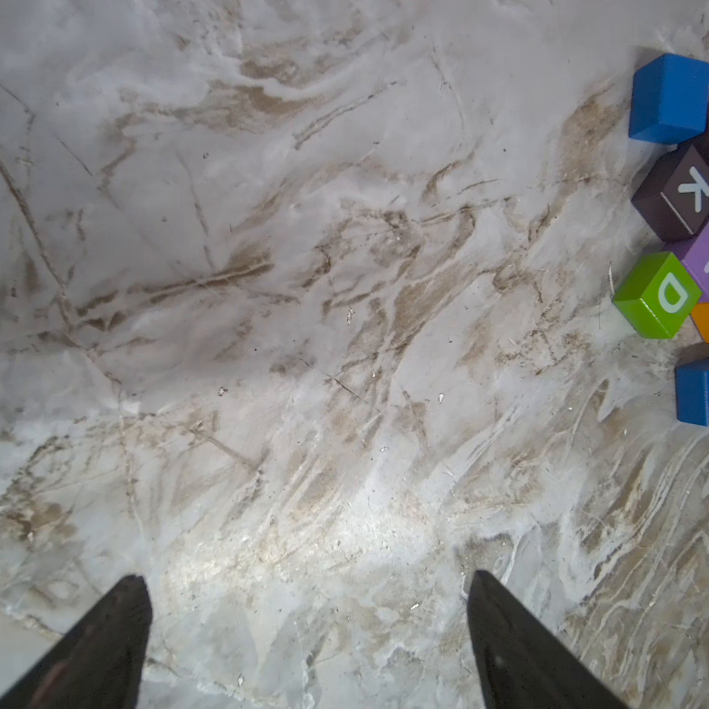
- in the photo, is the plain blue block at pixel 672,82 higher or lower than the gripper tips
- The plain blue block at pixel 672,82 is higher in the photo.
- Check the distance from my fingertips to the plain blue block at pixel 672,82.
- Distance is 10.1 in.
